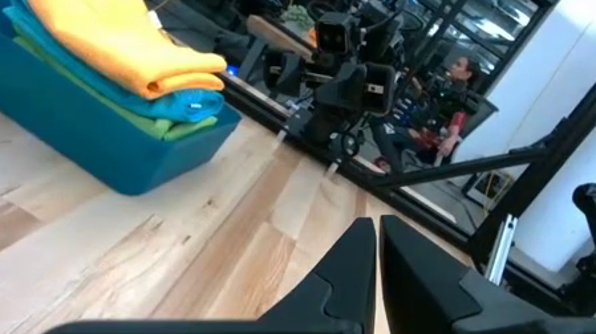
Which is closer to the camera if you compare the point at (7, 125) and the point at (118, 309)? Tell me briefly. -> The point at (118, 309).
What is the distance between the point at (44, 81) and the point at (118, 309), measured point to point? Tell me briefly. -> Roughly 8.3 inches.
Distance of the point at (515, 134) from the lens? Answer in a sentence. -> That's 152.8 inches.
Has the point at (117, 186) got more than 40 inches of space between it and the camera? Answer yes or no. -> No.
How much distance separates the camera from the point at (202, 241)? Tell me briefly. -> 15.9 inches, roughly.
